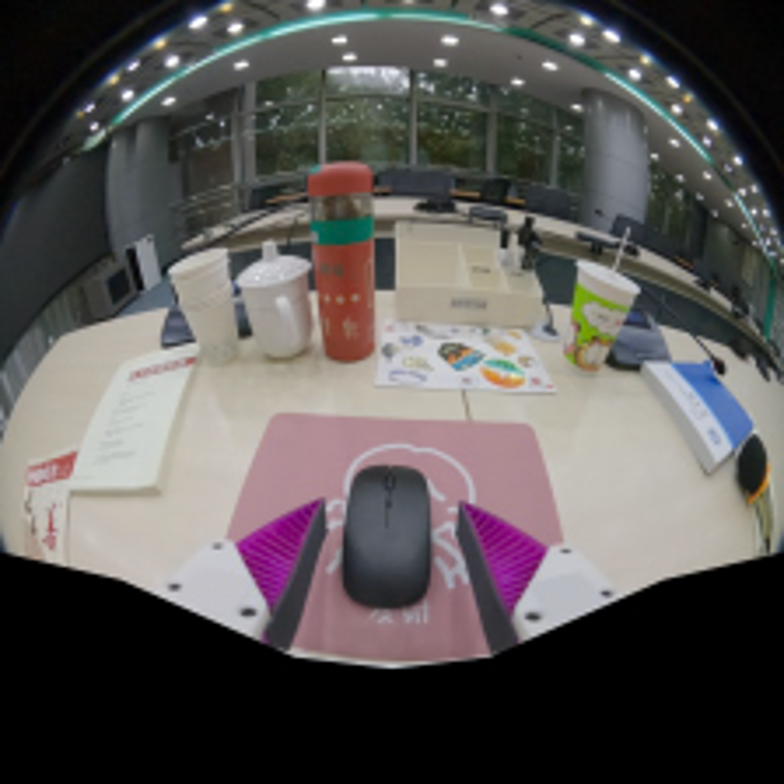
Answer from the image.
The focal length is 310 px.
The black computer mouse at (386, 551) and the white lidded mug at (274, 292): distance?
26.6 cm

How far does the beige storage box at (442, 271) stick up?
11.2 cm

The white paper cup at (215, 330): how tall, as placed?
8.2 cm

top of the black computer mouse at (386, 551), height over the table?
3.1 cm

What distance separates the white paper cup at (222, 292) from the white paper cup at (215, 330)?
5.0 cm

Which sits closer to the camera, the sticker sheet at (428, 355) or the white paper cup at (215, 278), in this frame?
The white paper cup

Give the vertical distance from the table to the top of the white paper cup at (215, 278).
13.1 cm

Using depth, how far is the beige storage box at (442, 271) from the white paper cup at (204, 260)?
32.7 cm

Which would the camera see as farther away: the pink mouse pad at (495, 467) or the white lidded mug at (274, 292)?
The white lidded mug

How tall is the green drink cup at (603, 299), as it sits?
13.4 cm

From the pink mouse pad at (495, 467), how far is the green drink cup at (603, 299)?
22.7 cm

